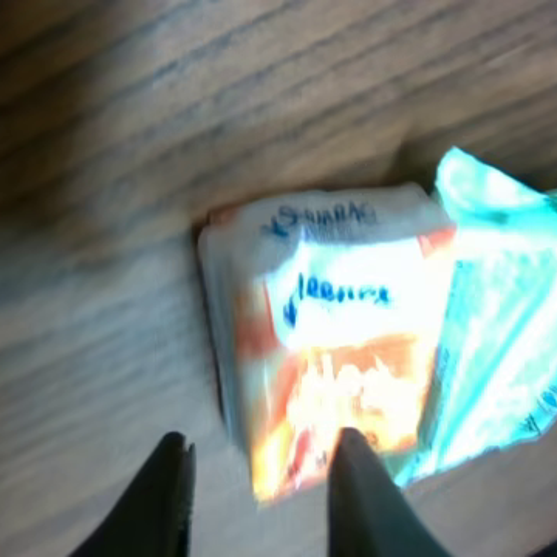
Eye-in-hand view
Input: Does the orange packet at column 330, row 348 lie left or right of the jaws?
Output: Right.
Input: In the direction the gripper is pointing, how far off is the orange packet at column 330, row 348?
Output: Approx. 1.9 centimeters.
